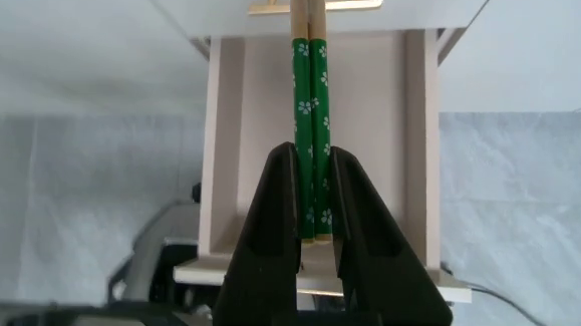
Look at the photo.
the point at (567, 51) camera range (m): 0.515
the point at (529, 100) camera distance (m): 0.760
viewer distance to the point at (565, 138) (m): 0.903
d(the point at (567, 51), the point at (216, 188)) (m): 0.588
